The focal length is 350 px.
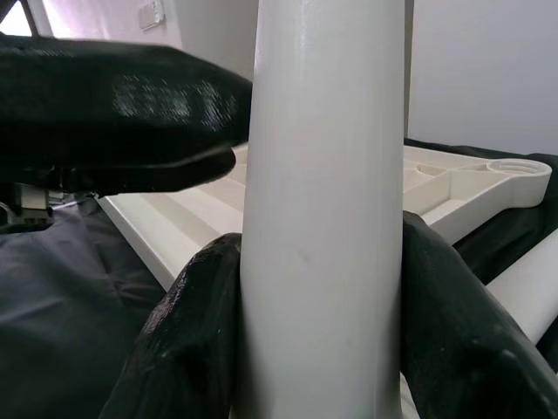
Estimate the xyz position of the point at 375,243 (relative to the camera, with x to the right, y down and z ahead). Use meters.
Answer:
(0.019, 0.008, 0.068)

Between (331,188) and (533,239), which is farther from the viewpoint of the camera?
(533,239)

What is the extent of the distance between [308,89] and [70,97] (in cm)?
4.6

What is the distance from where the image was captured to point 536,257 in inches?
8.73

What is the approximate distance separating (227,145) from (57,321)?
0.29m

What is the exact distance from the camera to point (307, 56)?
0.07 meters

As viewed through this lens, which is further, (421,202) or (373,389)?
(421,202)

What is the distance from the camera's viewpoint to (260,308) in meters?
0.07

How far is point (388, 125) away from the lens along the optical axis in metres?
0.07

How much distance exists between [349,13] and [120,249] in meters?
0.37

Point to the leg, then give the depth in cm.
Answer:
(323, 217), 6.7 cm

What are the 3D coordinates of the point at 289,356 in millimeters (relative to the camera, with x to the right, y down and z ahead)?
(2, 29, 65)

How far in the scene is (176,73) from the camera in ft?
0.24

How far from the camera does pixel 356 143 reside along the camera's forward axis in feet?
0.23

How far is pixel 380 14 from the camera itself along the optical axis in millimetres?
72

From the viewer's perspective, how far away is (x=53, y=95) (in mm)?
67

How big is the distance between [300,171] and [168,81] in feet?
0.11
